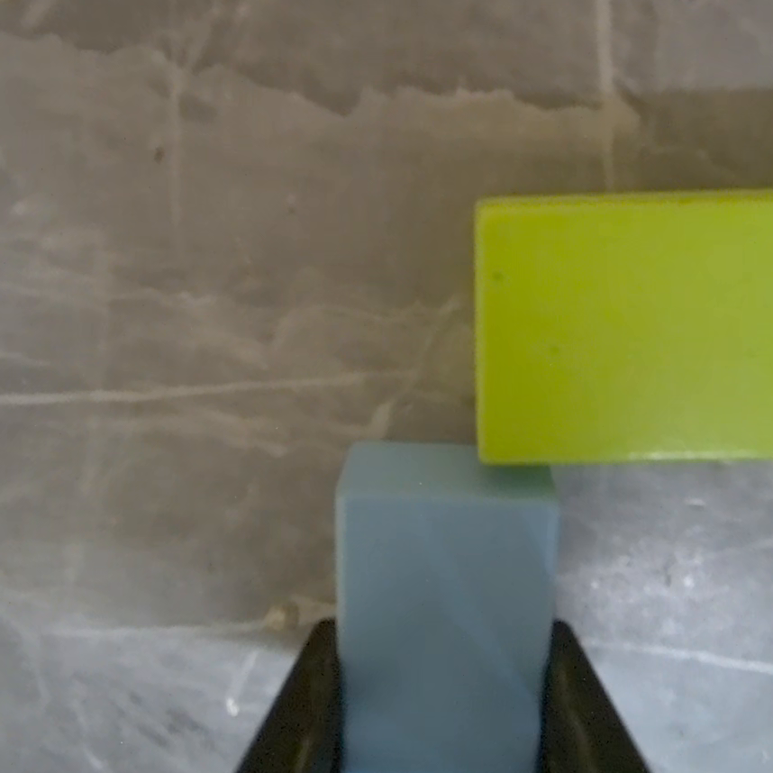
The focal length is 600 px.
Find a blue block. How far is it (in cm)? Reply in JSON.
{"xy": [446, 526], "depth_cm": 7.6}
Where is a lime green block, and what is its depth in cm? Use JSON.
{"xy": [722, 323], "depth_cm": 7.1}
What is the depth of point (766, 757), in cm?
10.3
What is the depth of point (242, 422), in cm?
9.2
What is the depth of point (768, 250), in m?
0.069
